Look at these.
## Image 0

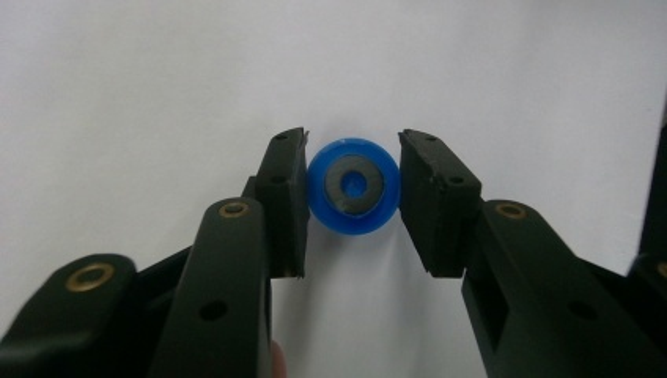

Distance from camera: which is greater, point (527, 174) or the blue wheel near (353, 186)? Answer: Point (527, 174).
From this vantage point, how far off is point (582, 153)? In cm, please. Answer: 14 cm.
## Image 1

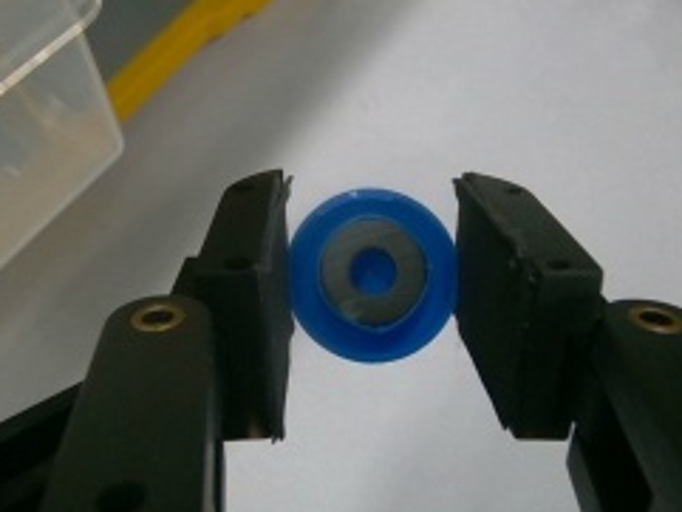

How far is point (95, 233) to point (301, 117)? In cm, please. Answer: 12 cm.
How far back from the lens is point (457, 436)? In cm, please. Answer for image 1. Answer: 27 cm.
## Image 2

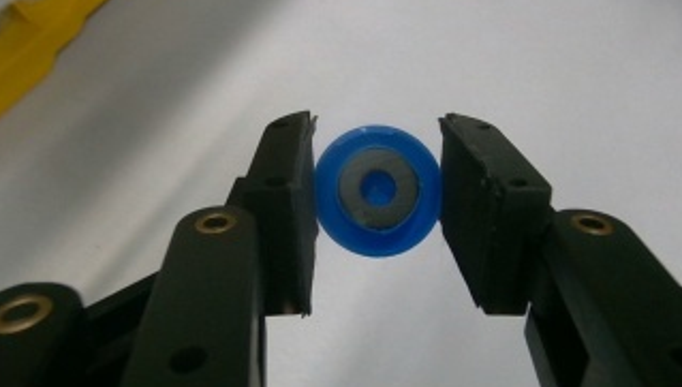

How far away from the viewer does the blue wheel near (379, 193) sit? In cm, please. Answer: 10 cm.
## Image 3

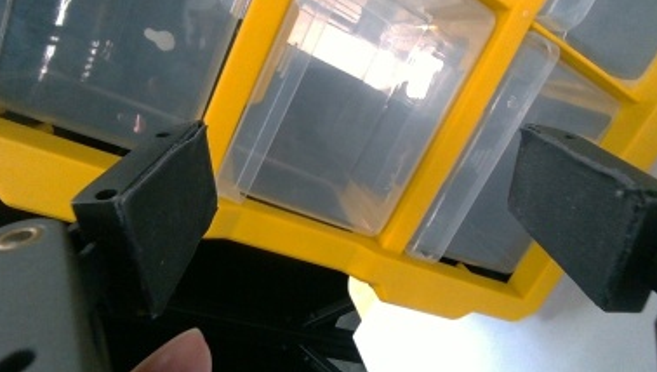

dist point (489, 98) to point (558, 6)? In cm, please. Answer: 5 cm.
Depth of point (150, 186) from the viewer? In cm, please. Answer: 7 cm.
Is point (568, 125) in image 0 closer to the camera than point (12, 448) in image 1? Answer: No.
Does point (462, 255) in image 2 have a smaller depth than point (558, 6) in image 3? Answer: Yes.
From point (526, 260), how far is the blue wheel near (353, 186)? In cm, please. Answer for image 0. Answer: 5 cm.
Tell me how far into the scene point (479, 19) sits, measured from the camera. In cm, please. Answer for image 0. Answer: 15 cm.
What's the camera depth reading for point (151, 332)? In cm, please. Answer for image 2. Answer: 6 cm.
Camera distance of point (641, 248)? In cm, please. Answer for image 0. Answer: 13 cm.
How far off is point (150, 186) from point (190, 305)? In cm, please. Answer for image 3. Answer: 118 cm.
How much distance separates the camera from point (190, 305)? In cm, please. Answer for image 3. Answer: 114 cm.
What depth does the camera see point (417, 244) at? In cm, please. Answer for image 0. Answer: 10 cm.
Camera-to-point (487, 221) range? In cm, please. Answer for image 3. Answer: 20 cm.
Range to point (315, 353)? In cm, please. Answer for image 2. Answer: 22 cm.
